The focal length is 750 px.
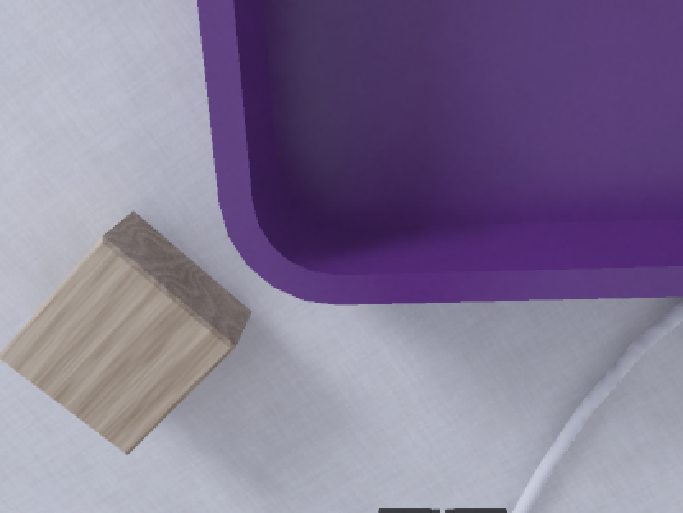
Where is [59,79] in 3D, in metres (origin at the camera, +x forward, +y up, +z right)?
(0.194, 0.044, -0.071)

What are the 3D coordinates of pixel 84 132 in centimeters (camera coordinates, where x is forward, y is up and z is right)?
(19.8, 3.2, -6.6)

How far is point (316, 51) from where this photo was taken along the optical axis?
18.5 centimetres

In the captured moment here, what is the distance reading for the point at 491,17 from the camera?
180 millimetres

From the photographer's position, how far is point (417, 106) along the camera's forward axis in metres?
0.187

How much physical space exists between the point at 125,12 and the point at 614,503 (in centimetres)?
19.7

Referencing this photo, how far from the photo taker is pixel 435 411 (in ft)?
0.716

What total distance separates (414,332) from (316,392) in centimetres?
3.4

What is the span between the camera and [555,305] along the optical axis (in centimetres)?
20.5

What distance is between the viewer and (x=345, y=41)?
0.184m

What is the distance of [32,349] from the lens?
0.192m

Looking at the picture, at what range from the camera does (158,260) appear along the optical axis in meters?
0.193
